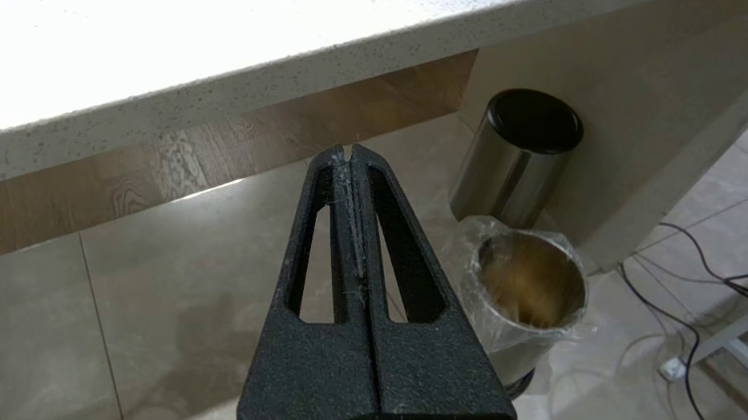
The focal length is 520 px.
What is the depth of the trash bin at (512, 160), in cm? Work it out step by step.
Real size ≈ 19.4 cm
Opposite edges: (471, 143), (555, 179)
Apparent size = √((555 - 471)² + (179 - 143)²) = 91 px
Depth = focal length · real size / apparent size = 520 · 19.4 / 91 = 110.9 cm
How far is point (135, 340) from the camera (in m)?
1.09
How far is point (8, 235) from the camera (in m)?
1.25
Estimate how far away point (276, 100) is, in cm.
34.8
